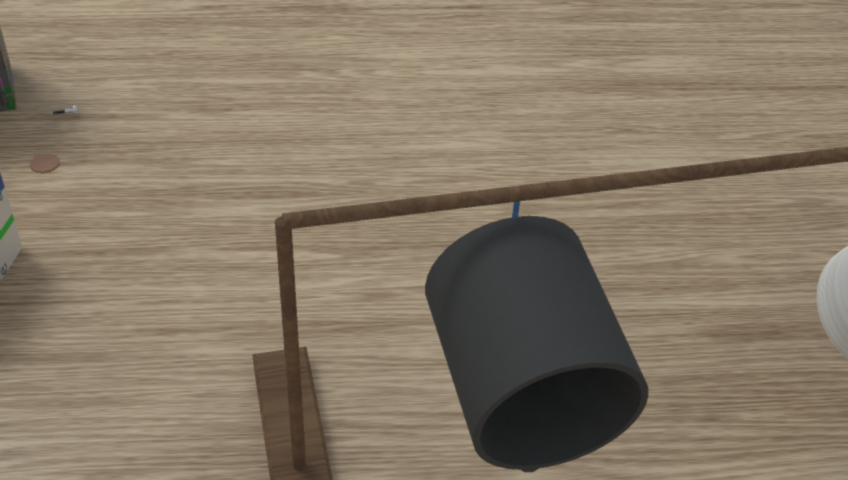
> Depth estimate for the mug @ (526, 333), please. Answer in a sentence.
The mug @ (526, 333) has a depth from the camera of 40.3 centimeters.
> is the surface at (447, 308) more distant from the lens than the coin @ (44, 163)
nope
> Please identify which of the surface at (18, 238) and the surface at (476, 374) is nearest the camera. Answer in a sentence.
Comparing the surface at (18, 238) and the surface at (476, 374), the smaller distance from the camera belongs to the surface at (476, 374).
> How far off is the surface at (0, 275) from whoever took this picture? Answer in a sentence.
In camera coordinates, the surface at (0, 275) has a depth of 62.4 centimeters.
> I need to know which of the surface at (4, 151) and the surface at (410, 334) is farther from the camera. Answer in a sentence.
Given the surface at (4, 151) and the surface at (410, 334), the farther one from the lens is the surface at (4, 151).
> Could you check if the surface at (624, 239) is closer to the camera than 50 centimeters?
nope
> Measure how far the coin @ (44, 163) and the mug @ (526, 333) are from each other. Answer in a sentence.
The coin @ (44, 163) and the mug @ (526, 333) sit about 43.3 centimeters from each other.
